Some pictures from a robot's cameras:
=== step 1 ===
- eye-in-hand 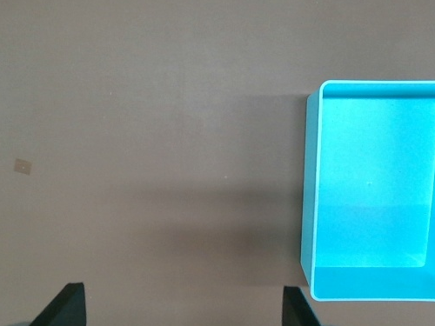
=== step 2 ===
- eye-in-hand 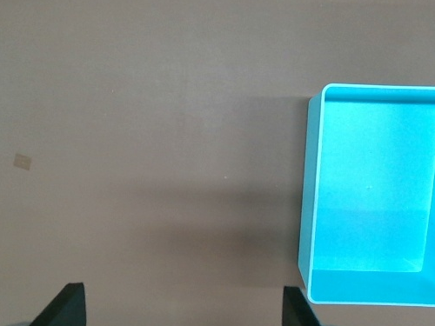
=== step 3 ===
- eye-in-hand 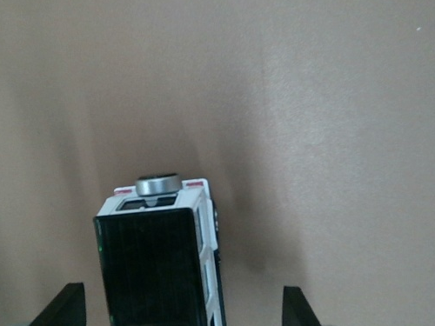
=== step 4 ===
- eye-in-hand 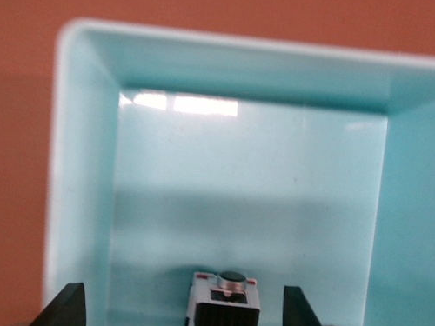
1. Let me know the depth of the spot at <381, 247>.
27.5cm
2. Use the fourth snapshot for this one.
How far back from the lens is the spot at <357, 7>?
27.8cm
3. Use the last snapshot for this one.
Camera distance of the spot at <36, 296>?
26.7cm
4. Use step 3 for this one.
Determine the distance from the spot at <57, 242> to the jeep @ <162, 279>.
9.2cm
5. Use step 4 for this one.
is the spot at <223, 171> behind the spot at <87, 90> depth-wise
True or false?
true
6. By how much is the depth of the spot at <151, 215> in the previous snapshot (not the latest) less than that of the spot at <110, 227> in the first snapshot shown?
45.4cm
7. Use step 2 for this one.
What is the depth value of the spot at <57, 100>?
56.1cm
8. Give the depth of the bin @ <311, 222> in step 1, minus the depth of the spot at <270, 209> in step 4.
22.9cm
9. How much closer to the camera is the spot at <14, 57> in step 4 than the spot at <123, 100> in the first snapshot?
30.4cm
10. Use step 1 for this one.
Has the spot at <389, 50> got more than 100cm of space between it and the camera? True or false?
false
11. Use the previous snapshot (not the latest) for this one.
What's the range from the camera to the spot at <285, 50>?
17.8cm
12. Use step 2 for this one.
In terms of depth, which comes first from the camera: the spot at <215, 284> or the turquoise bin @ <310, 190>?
the turquoise bin @ <310, 190>
